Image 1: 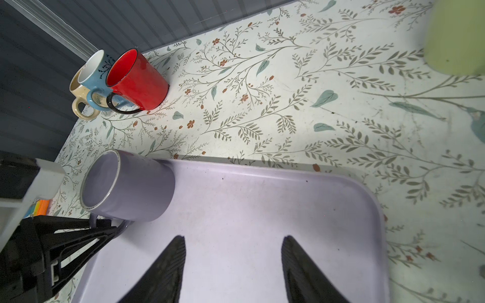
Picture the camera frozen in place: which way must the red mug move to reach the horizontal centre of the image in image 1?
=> right
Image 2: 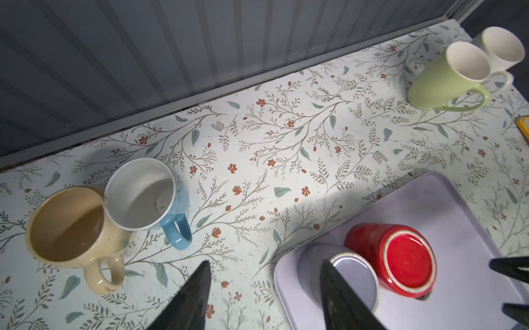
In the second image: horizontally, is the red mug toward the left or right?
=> right
